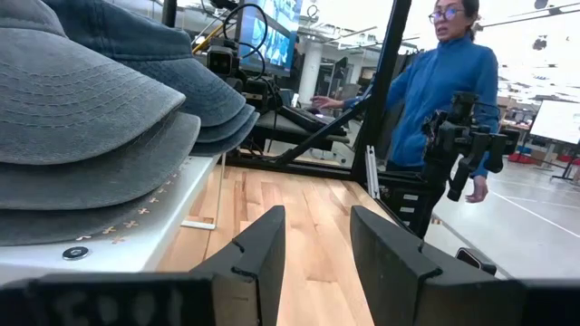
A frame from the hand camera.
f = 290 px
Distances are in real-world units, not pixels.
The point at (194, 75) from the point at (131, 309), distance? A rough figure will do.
13 in
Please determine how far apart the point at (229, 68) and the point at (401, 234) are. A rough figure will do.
20 in
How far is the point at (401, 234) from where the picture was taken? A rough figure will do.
3 in
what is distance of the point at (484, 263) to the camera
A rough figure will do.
16 in
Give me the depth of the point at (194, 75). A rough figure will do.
13 in
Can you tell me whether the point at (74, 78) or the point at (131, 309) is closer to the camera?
the point at (131, 309)
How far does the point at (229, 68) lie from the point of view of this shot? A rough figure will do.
20 in
